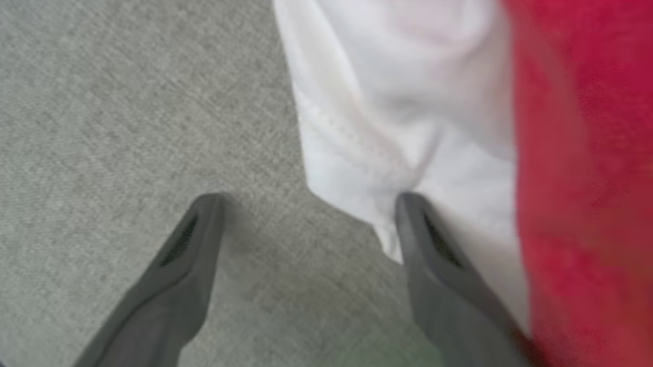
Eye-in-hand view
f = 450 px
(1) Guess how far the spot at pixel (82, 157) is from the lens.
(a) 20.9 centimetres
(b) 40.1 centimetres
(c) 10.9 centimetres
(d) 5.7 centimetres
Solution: (c) 10.9 centimetres
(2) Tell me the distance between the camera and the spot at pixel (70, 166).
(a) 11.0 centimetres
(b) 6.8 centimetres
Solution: (a) 11.0 centimetres
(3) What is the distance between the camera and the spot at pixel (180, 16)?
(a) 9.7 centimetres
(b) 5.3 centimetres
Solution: (a) 9.7 centimetres
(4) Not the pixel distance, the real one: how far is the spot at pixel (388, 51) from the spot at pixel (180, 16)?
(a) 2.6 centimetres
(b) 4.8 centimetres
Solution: (b) 4.8 centimetres
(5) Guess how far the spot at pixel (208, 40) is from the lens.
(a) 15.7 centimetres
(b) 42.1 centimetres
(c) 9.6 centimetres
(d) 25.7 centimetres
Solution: (c) 9.6 centimetres
